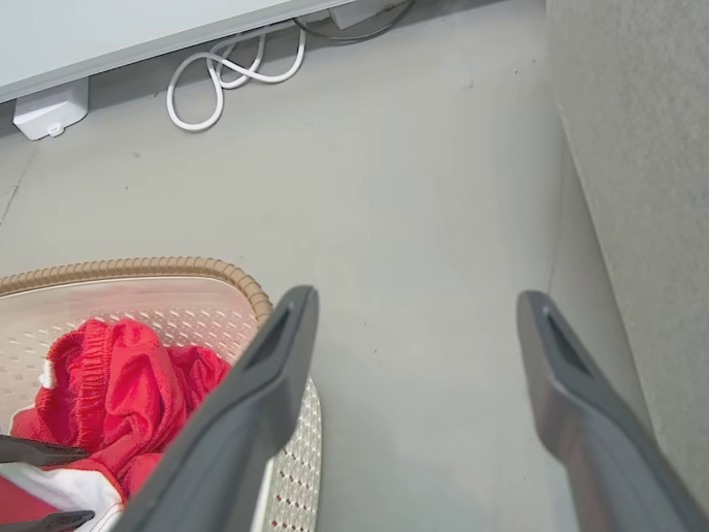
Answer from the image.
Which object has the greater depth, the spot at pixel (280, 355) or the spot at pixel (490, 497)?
The spot at pixel (490, 497)

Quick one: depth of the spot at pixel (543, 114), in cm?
About 51.8 centimetres

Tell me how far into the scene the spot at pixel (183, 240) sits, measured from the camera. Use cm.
About 57.6 centimetres

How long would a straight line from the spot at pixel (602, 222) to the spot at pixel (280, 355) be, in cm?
About 24.4 centimetres

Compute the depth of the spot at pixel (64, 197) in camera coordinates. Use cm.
About 67.7 centimetres

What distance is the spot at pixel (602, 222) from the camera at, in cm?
About 27.4 centimetres

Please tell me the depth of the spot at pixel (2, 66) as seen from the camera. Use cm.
About 68.7 centimetres

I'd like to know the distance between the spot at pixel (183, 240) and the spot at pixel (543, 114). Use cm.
About 41.1 centimetres

